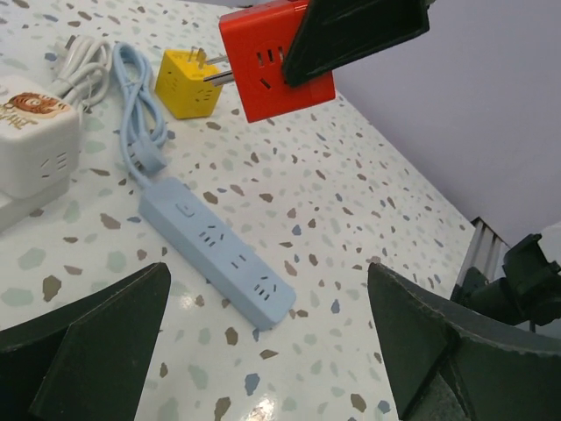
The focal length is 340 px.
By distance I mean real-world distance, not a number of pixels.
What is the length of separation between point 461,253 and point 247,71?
0.556 meters

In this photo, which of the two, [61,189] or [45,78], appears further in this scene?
[45,78]

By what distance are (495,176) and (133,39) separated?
0.701 m

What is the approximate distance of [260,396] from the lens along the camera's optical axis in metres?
0.284

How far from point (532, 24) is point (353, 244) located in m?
0.500

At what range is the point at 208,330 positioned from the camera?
0.967 ft

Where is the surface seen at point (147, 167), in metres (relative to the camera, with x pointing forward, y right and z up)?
(0.333, -0.135, 0.044)

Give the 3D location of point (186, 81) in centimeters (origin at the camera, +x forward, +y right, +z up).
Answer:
(40.0, -11.7, 15.5)

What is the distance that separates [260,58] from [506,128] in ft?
2.083

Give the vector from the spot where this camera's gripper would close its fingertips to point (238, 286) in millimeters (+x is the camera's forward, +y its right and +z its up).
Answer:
(157, -34, -41)

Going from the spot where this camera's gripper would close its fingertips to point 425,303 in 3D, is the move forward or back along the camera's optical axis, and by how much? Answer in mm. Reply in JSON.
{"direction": "back", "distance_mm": 53}

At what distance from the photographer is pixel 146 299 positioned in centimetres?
12.3

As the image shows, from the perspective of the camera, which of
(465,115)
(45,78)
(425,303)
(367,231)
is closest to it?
(425,303)

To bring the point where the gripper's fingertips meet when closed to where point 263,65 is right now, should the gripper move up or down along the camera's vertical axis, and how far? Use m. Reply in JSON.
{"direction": "up", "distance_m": 0.110}

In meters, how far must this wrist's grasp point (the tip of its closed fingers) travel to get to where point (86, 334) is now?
0.076

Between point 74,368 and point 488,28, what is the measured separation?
768 mm

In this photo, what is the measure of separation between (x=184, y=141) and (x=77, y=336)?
36.6 centimetres

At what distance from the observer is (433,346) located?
0.276 ft

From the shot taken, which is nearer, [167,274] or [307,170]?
[167,274]

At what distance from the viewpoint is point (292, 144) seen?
1.775 feet

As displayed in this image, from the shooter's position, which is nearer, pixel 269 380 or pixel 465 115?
pixel 269 380

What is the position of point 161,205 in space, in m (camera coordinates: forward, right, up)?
(0.314, -0.114, 0.007)

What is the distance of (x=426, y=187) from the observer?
2.317 feet

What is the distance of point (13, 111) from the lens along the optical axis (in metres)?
0.218

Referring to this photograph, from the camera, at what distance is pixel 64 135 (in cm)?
24.1

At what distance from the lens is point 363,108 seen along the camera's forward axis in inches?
30.94

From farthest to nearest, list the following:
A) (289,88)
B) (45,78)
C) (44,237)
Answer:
(45,78) > (44,237) > (289,88)
